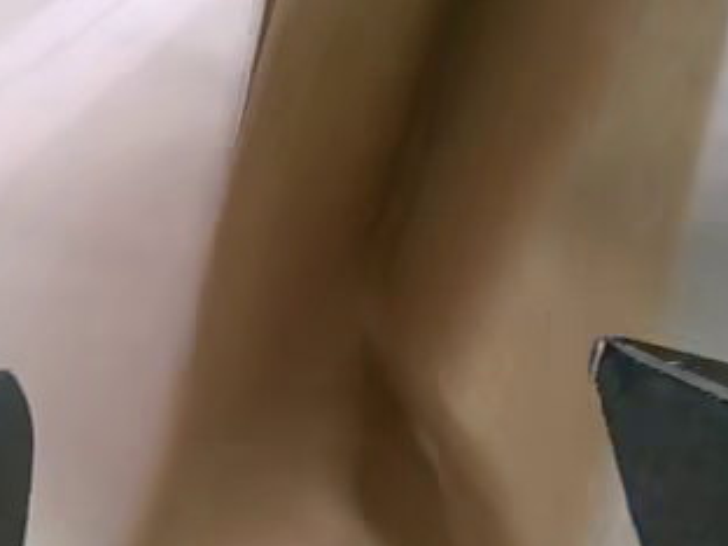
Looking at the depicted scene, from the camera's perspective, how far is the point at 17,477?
0.292ft

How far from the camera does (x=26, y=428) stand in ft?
0.31

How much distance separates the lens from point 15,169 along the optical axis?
0.880 ft

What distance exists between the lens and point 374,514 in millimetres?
140

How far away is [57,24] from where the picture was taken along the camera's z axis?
1.167ft

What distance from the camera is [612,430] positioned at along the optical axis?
0.344 feet

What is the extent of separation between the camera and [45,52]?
336 millimetres

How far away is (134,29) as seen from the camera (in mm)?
361

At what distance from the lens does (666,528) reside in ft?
0.30
